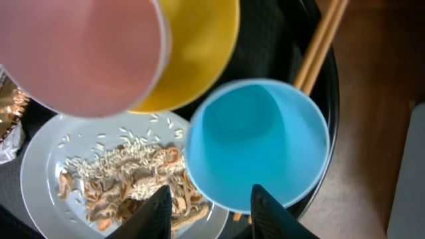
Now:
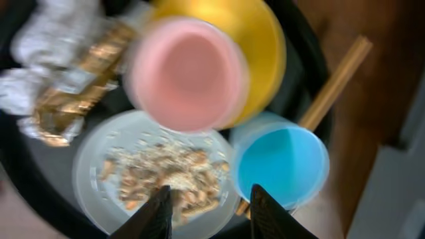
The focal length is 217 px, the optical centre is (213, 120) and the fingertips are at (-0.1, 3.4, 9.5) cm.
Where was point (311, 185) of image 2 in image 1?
[316, 172]
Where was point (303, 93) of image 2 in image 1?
[293, 51]
